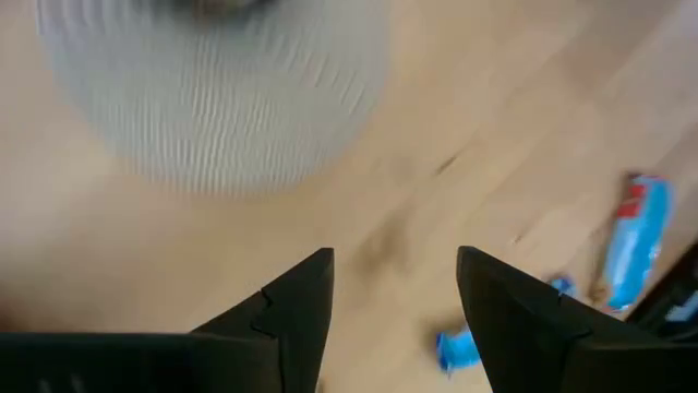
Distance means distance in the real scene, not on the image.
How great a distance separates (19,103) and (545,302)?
0.868 feet

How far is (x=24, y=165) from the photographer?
0.197 metres

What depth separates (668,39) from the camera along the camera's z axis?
0.323m

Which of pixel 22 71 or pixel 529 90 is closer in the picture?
pixel 22 71

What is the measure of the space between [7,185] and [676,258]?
1.774 feet

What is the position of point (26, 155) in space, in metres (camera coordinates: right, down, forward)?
(-0.183, -0.025, 0.196)

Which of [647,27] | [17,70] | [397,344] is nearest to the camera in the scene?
[17,70]

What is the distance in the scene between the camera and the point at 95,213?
0.209m

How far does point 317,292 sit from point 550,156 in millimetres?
283

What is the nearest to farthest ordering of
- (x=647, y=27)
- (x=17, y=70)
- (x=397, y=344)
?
1. (x=17, y=70)
2. (x=397, y=344)
3. (x=647, y=27)

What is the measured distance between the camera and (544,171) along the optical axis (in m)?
0.298

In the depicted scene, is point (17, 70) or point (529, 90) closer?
point (17, 70)

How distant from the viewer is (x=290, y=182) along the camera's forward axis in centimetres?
23.7

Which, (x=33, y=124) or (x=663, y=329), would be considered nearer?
(x=33, y=124)

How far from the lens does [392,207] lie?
26.3 centimetres

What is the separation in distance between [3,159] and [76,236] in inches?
2.14

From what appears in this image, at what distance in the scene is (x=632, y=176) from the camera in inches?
12.79

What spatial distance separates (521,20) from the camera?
0.913 ft

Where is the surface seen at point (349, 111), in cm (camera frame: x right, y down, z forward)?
(-0.2, -6.1, 24.3)

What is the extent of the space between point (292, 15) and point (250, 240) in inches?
5.84

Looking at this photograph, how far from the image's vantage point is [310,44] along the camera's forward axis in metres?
0.229

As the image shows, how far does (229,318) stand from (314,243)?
0.185 m

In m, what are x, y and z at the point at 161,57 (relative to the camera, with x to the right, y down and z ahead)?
(-0.113, -0.085, 0.209)
